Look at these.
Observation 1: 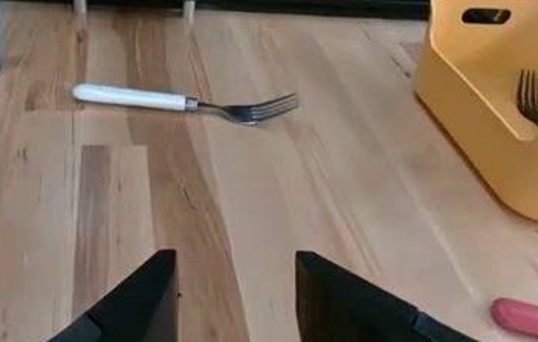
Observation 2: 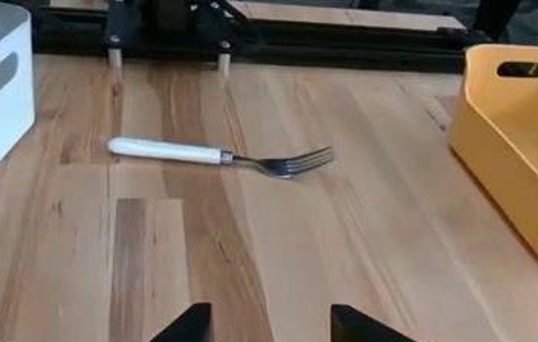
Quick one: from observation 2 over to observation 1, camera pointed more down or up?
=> down
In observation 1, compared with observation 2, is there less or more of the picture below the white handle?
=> more
